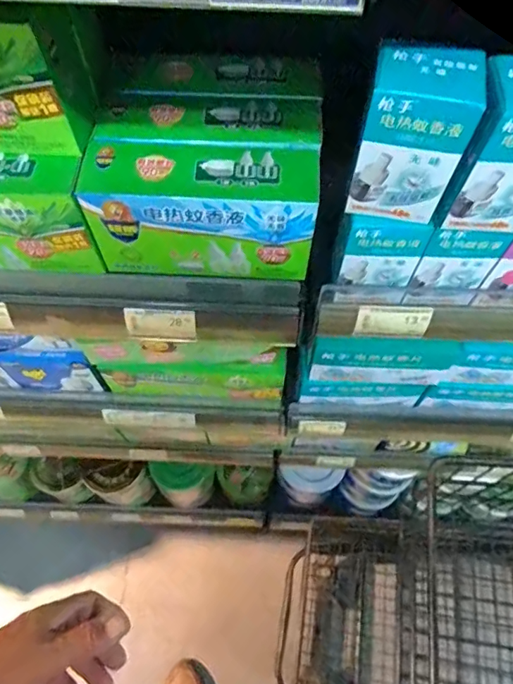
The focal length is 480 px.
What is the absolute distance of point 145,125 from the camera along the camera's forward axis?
1.313ft

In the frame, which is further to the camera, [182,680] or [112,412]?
[182,680]

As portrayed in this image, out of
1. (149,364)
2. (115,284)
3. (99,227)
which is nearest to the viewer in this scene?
(99,227)

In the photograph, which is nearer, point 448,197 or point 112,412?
point 448,197

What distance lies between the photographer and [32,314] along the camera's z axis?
1.478 feet

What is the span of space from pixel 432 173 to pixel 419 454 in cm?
62.8

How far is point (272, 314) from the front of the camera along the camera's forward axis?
1.461 feet

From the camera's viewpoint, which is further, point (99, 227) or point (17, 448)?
point (17, 448)

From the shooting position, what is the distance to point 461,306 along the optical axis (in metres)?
0.432

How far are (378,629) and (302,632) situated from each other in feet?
0.514

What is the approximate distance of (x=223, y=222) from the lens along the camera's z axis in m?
0.382

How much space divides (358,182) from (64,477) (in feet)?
3.264

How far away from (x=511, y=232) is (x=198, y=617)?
1.154m

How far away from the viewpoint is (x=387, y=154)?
0.987ft

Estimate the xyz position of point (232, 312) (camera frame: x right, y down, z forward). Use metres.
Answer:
(-0.022, -0.027, 0.443)

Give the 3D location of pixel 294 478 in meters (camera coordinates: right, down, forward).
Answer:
(0.080, 0.284, 1.009)

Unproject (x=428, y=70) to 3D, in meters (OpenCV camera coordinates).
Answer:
(0.096, -0.151, 0.269)

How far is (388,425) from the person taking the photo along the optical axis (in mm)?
725

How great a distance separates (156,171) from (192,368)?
26.6 cm

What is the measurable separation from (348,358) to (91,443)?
0.494 meters

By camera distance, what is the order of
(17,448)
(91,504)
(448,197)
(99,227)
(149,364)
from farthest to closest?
(91,504), (17,448), (149,364), (99,227), (448,197)

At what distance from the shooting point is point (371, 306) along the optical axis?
0.431m

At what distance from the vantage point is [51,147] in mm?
366
